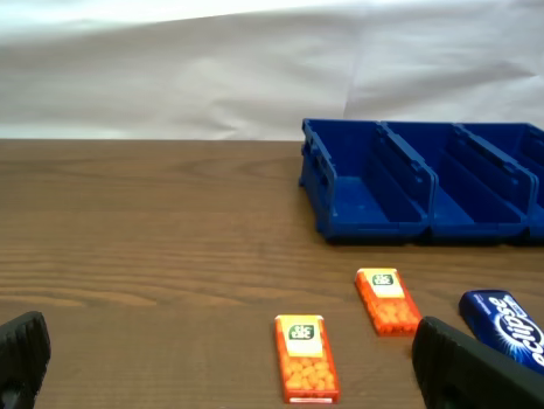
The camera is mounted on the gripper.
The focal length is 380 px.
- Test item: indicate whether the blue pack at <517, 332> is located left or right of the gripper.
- right
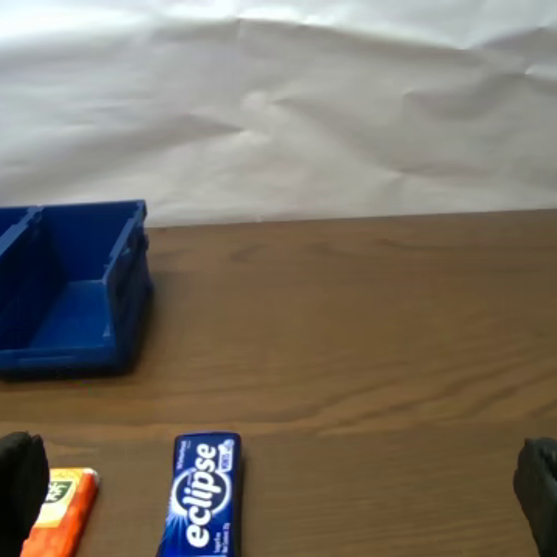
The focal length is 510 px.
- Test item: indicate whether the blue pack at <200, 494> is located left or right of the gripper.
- left
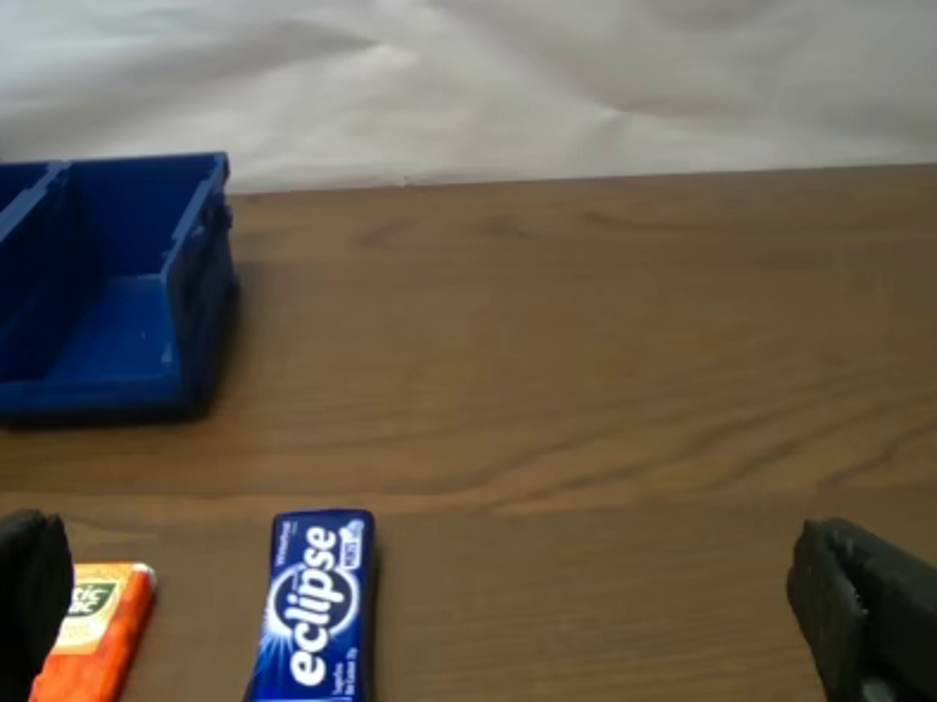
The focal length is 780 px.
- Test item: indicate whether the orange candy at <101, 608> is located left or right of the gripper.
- left
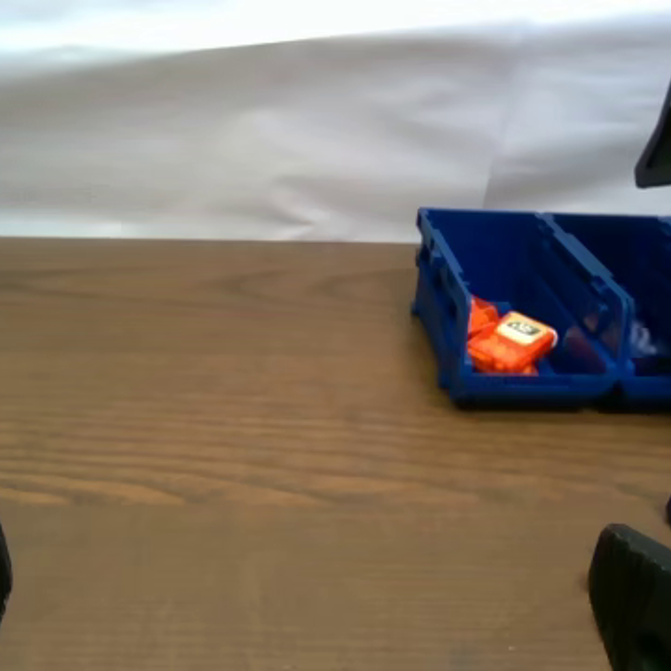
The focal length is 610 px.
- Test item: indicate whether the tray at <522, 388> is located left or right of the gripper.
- right
